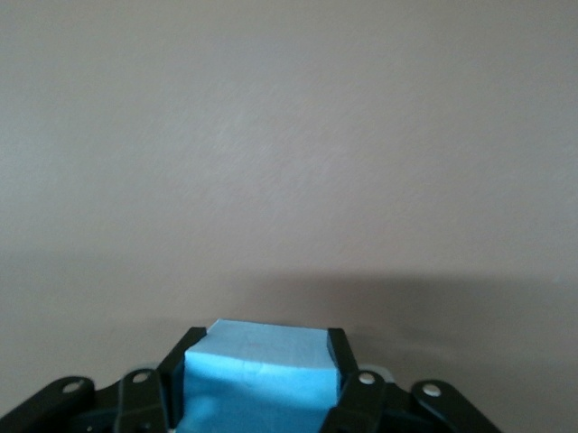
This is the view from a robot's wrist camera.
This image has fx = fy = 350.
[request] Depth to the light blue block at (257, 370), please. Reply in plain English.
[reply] The depth is 5 inches.
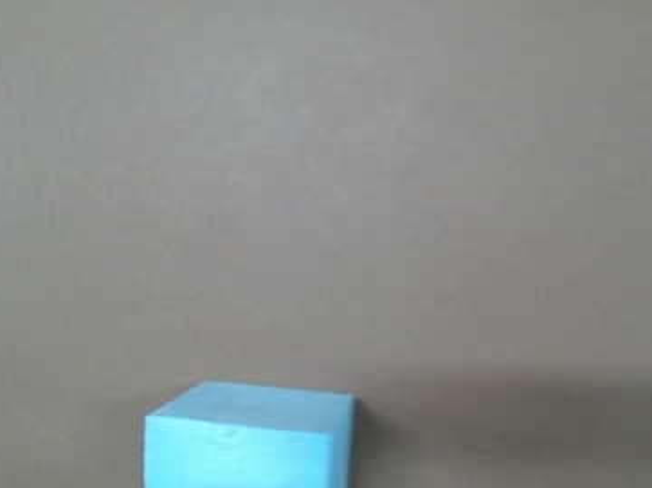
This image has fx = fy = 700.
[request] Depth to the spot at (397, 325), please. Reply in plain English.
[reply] The depth is 11 inches.
